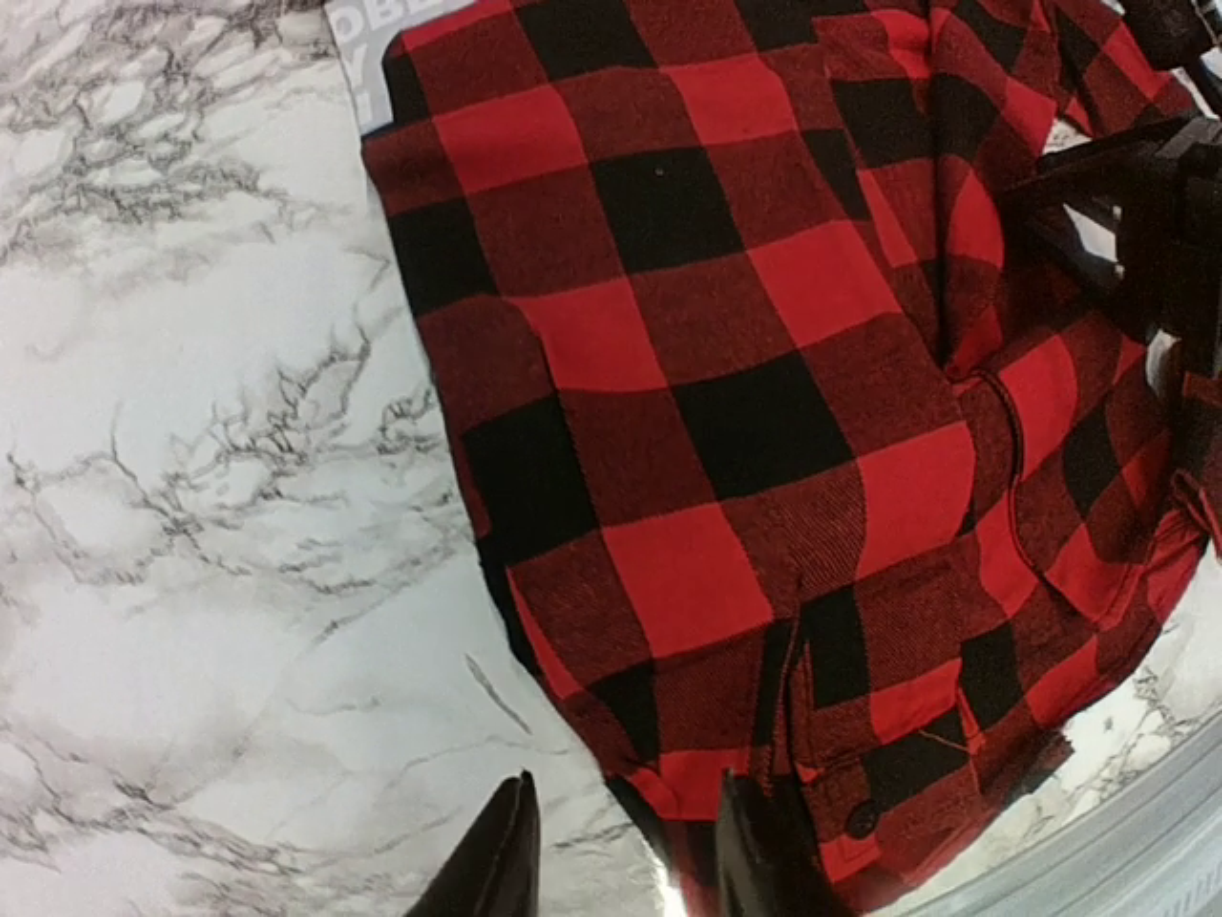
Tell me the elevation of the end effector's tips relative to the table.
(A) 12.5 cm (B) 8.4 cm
B
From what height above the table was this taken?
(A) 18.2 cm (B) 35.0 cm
A
